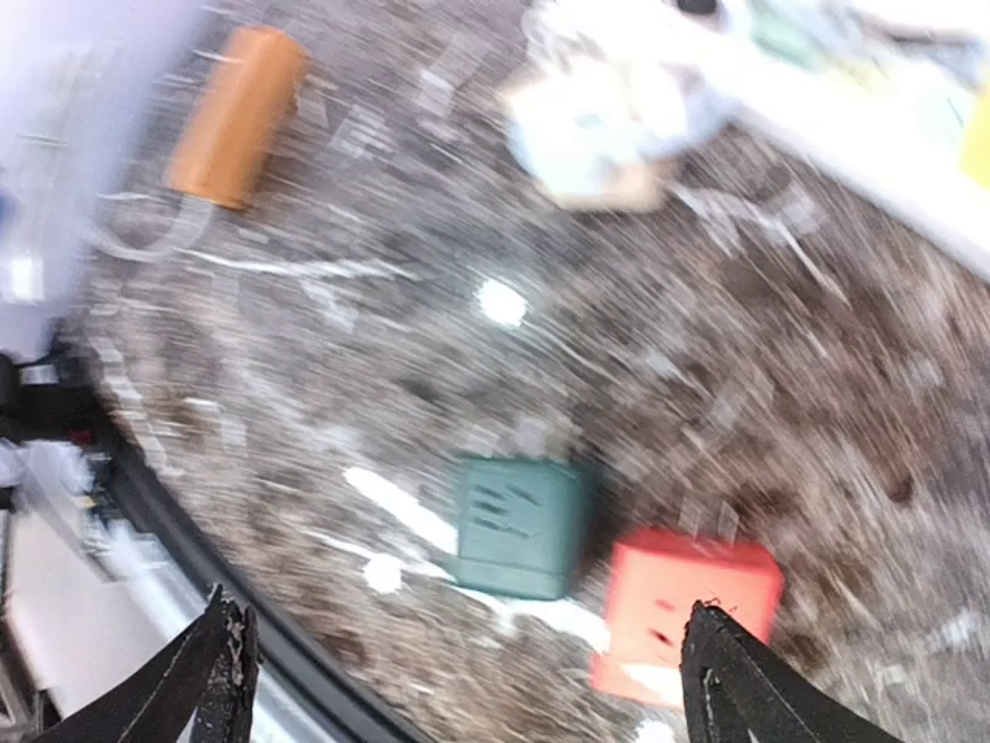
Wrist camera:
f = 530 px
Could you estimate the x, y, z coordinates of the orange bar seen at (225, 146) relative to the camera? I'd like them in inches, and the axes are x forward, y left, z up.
(14.4, 8.1, 7.1)
